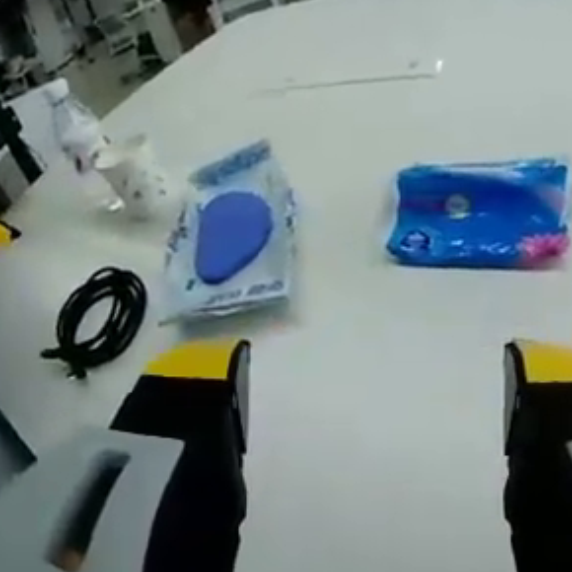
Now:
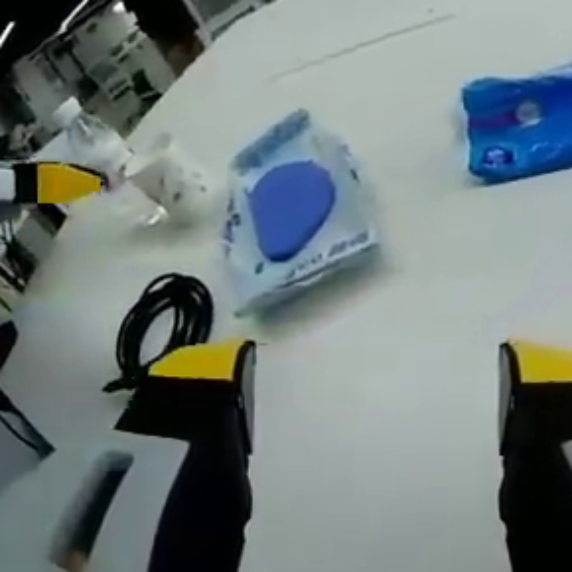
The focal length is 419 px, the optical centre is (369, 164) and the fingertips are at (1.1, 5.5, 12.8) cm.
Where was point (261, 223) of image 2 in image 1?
[202, 243]
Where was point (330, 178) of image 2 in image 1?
[270, 217]
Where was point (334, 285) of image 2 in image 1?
[245, 320]
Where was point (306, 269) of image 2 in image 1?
[225, 300]
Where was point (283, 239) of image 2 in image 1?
[215, 264]
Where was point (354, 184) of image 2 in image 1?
[286, 231]
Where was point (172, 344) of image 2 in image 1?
[107, 331]
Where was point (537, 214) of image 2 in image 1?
[433, 306]
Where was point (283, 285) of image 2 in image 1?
[201, 308]
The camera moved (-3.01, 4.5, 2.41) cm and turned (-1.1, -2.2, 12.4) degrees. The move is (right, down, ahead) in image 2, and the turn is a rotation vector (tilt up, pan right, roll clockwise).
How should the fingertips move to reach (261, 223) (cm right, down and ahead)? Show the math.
In image 1: (202, 243)
Lens distortion: too large to triangulate
Depth: about 33.2 cm
Right of the camera: about -8.8 cm
Down from the camera: about 4.8 cm
Offset = (right, down, depth) - fingertips = (-8.8, 4.8, 33.2) - (1.1, 5.5, 12.8) = (-9.9, -0.7, 20.4) cm
Would the fingertips close on that exact spot? no
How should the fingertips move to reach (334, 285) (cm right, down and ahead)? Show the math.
In image 1: (245, 320)
Lens distortion: too large to triangulate
Depth: about 26.2 cm
Right of the camera: about -2.2 cm
Down from the camera: about 7.8 cm
Offset = (right, down, depth) - fingertips = (-2.2, 7.8, 26.2) - (1.1, 5.5, 12.8) = (-3.3, 2.3, 13.4) cm
Would the fingertips close on that exact spot? no
